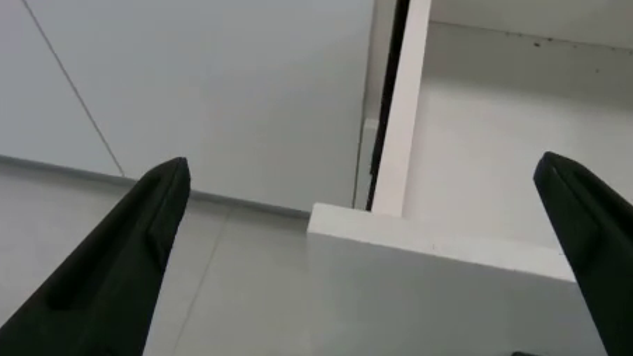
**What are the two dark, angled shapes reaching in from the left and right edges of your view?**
Your gripper's fingers

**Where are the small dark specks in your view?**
They are inside the open white compartment, along its far edge.

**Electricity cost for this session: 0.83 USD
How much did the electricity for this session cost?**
The electricity for this session cost 0.83 USD.

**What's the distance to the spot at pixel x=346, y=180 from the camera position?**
approximately 57.7 centimetres

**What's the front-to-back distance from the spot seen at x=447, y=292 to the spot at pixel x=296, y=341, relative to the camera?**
approximately 43.1 centimetres

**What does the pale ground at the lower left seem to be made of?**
Smooth tiles

